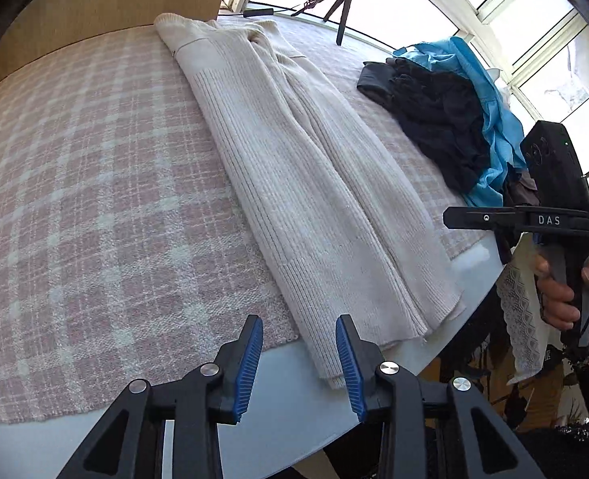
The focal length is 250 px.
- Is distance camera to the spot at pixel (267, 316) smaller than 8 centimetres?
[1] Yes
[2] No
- [2]
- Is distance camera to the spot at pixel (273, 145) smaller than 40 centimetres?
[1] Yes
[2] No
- [1]
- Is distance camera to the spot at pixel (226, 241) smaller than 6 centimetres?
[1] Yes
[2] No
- [2]
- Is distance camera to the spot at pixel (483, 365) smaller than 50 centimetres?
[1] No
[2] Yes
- [1]
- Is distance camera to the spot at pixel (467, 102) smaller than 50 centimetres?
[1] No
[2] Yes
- [2]
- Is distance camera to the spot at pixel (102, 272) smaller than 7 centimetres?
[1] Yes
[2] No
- [2]
